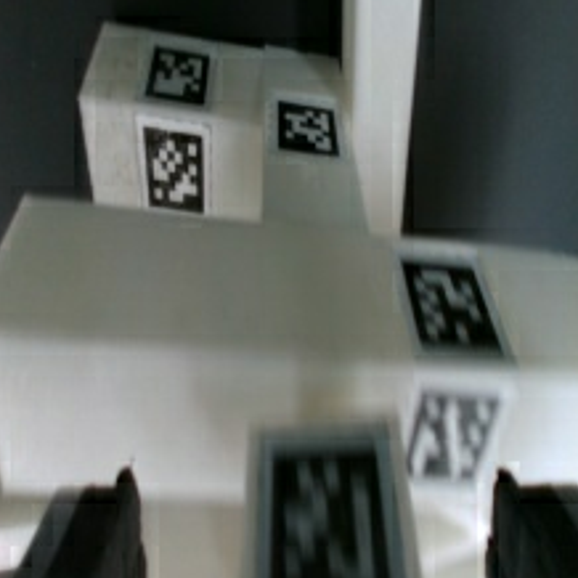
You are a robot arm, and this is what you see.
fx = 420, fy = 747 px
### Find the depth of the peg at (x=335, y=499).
approximately 3 inches

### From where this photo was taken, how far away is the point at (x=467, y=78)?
approximately 7 inches

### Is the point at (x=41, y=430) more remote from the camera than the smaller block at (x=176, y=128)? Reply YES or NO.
NO

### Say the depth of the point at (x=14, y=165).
approximately 7 inches

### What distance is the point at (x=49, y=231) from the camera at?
approximately 4 inches

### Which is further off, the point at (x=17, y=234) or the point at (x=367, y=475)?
the point at (x=17, y=234)

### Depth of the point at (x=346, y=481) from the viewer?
approximately 3 inches

